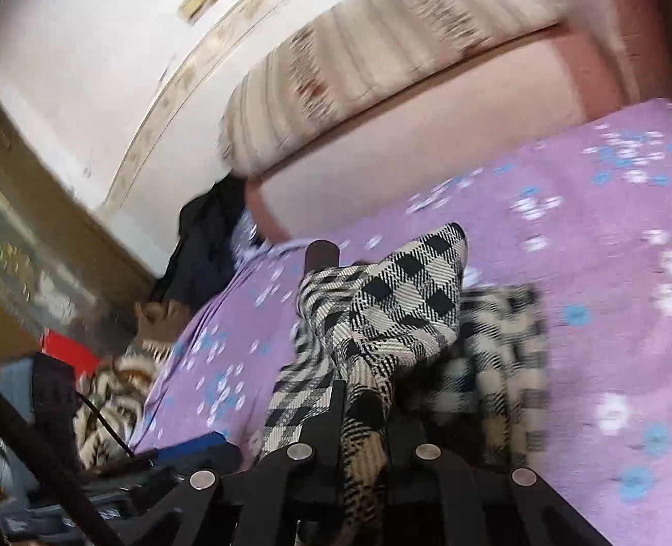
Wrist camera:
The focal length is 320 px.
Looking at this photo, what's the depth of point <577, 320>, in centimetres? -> 18.5 centimetres.
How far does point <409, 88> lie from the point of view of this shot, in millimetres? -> 441 millimetres.
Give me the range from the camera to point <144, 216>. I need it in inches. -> 46.5 inches.
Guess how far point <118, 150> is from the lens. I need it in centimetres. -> 95.5 centimetres.
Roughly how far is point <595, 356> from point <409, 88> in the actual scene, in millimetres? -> 460 millimetres.
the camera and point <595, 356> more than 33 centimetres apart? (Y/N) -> N.
